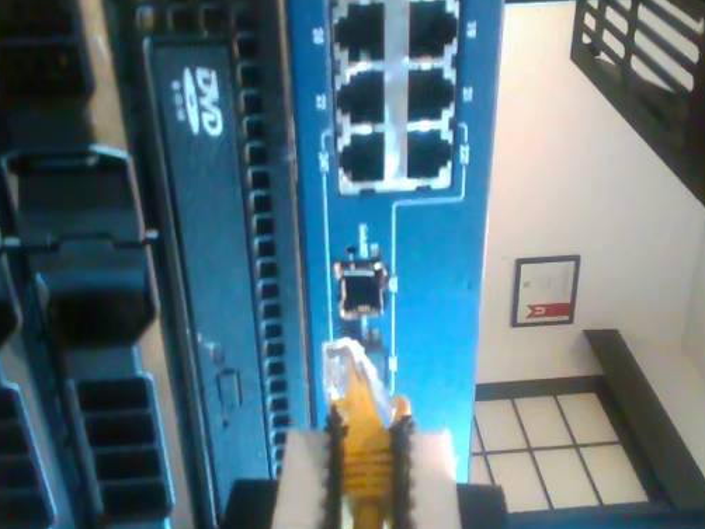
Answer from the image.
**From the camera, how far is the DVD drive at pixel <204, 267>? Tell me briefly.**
18.7 cm from the camera.

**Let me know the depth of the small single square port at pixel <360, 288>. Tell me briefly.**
About 20.7 cm.

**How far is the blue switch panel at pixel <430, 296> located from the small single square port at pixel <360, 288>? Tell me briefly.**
Close to 1.8 cm.

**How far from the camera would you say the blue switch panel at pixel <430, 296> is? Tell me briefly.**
I'd estimate 21.0 cm.

